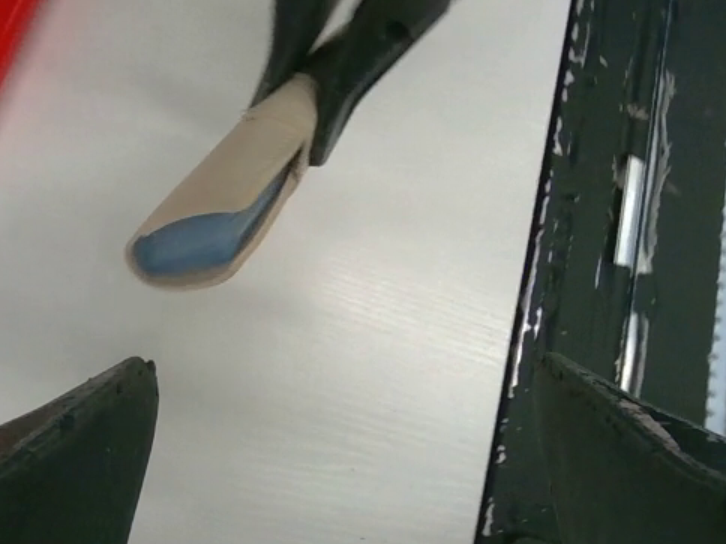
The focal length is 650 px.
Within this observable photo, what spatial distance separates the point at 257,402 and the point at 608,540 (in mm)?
217

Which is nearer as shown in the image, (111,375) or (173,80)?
(111,375)

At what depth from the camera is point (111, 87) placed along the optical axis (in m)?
0.327

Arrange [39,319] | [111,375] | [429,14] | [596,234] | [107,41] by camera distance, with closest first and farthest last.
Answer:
[111,375] < [429,14] < [39,319] < [107,41] < [596,234]

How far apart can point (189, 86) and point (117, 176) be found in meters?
0.061

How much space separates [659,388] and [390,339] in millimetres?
151

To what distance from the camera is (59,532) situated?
0.097 meters

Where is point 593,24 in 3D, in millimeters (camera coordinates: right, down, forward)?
(143, -154, 409)

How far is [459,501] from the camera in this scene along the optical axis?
0.313 meters

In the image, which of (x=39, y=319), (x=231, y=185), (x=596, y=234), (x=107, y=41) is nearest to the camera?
(x=231, y=185)

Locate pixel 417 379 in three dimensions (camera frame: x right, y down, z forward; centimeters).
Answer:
(2.7, 5.4, 32.4)

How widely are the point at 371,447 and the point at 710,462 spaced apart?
0.771 ft

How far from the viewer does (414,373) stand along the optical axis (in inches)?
12.80

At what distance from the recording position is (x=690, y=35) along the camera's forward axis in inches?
16.65

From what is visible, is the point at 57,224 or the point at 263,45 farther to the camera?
the point at 263,45

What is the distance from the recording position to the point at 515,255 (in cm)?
35.5

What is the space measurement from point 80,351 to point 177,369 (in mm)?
44

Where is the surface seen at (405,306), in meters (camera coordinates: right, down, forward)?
(0.022, 0.018, 0.333)

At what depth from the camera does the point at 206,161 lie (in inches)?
8.42

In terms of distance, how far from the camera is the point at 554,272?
357 mm

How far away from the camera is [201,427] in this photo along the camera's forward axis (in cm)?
29.5

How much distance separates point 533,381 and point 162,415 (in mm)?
186

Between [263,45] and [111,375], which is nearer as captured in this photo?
[111,375]
